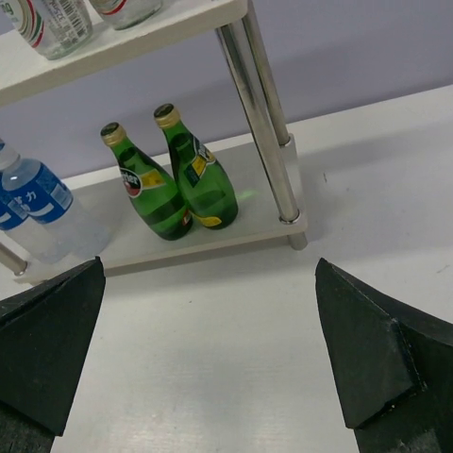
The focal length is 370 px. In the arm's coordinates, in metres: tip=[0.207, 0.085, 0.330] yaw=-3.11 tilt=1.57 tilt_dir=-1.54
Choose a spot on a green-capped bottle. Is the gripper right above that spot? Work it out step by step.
Green-capped bottle: at (153, 192)
Where the gripper would land: (327, 432)
Error right in the picture ~ -0.154 m
Error up in the picture ~ 0.255 m
Picture right, in the arm's axes = (cos(yaw), sin(yaw)) = (cos(-3.11), sin(-3.11)) = (-1.000, -0.032)
Picture up, in the arm's axes = (-sin(yaw), cos(yaw)) = (0.032, -1.000)
Move = error right * picture right + error up * picture up = -0.154 * (-1.000, -0.032) + 0.255 * (0.032, -1.000) = (0.162, -0.250) m
Goal = tip + move = (0.207, 0.085) + (0.162, -0.250) = (0.369, -0.165) m
Length of the move = sqrt(0.162**2 + (-0.250)**2) = 0.298 m
Lined up (within 0.02 m)? 0.298 >= 0.02, so no
